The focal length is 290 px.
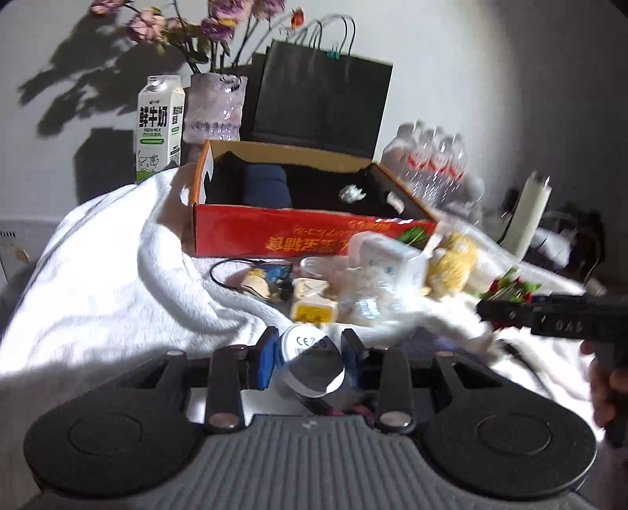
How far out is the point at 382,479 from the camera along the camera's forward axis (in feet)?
0.136

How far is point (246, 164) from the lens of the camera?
1.522 feet

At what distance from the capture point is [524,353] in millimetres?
251

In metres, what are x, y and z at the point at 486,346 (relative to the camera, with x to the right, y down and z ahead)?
(0.177, 0.086, 0.250)

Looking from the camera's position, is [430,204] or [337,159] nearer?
[337,159]

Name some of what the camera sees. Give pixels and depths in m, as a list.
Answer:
- milk carton (159, 130): 0.435 m
- small yellow box (312, 301): 0.256 m

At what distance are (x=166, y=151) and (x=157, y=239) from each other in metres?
0.253

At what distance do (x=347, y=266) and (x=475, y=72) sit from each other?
2.250ft

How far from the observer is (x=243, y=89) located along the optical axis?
0.488 metres

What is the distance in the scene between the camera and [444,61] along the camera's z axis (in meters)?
0.560

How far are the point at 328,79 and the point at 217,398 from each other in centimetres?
58.6

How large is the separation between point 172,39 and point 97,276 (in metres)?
0.439

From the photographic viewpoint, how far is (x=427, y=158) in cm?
66.5

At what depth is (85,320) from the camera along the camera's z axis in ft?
0.668

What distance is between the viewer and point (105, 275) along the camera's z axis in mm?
250

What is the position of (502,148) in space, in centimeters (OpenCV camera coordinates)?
(57.4, -34.4, 69.9)

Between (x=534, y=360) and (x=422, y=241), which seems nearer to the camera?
(x=534, y=360)

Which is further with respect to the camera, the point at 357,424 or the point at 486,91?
the point at 486,91
